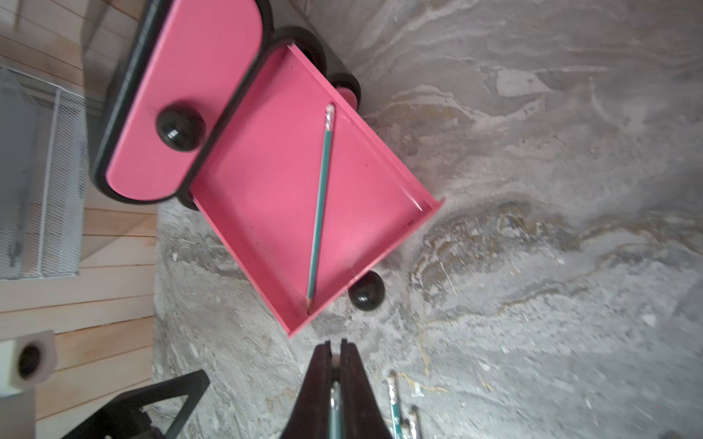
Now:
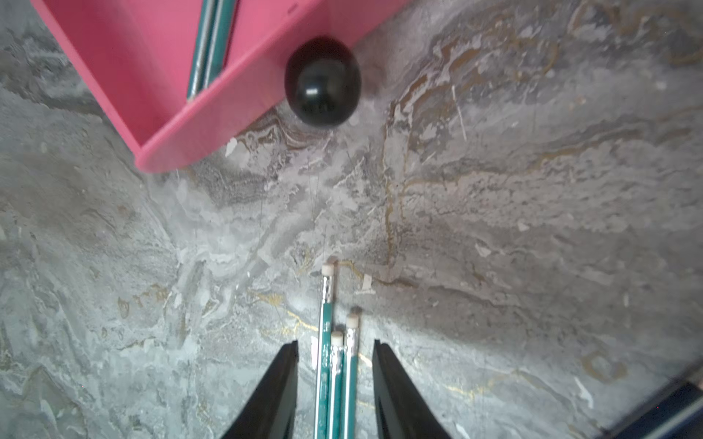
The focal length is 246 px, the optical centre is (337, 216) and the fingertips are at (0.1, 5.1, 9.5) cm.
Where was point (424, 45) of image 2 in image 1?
[419, 240]
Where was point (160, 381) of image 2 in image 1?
out of view
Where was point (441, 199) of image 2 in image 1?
[450, 332]
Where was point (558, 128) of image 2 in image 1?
[509, 287]
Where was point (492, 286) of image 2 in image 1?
[497, 392]
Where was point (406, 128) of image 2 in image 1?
[420, 287]
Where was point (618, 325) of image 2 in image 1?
[589, 422]
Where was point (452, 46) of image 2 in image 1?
[435, 240]
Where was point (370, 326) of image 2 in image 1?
[426, 420]
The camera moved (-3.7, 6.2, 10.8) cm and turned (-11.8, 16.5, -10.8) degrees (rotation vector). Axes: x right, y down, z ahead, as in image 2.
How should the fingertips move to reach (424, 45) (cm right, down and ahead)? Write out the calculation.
Match in image 1: (419, 240)
Lens distortion: small, but non-square pixels can throw off triangulation
Estimated depth ≈ 12.7 cm
Right of the camera ≈ 4.5 cm
Down from the camera ≈ -8.3 cm
From the fingertips = (right, down, depth) - fingertips = (4.5, -8.3, 12.7) - (0.1, 5.1, 9.5) = (4.4, -13.4, 3.2) cm
Would closing now pinch that exact spot? no
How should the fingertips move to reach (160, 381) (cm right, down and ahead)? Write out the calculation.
Match in image 1: out of view, so can't triangulate
Estimated depth ≈ 18.9 cm
Right of the camera ≈ -13.6 cm
Down from the camera ≈ 11.9 cm
From the fingertips = (right, down, depth) - fingertips = (-13.6, 11.9, 18.9) - (0.1, 5.1, 9.5) = (-13.7, 6.8, 9.4) cm
Would closing now pinch that exact spot? no
